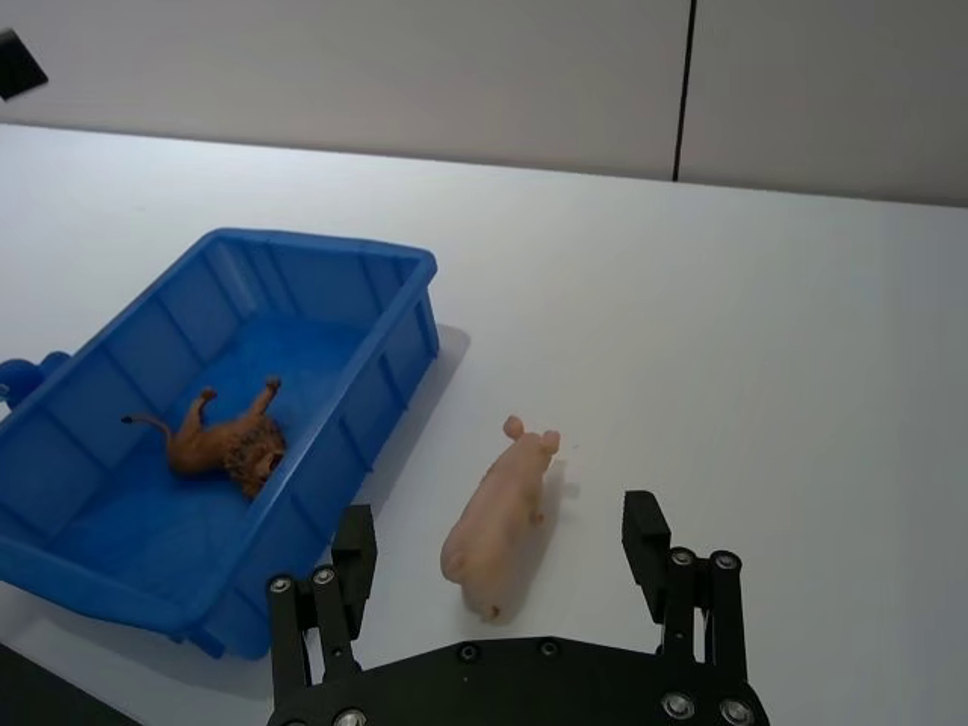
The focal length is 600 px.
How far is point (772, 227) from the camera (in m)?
0.45
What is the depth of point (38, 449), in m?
0.32
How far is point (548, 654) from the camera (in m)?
0.11
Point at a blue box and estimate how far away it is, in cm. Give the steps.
Position in the image: (118, 540)
Endpoints: (88, 343), (352, 494)
Size in the image = sqrt((352 - 88)^2 + (494 - 343)^2) = 304 px
Physical size: about 18.0 cm
Distance = focal length * physical size / size in the image = 600 * 18.0 / 304 = 35.5 cm
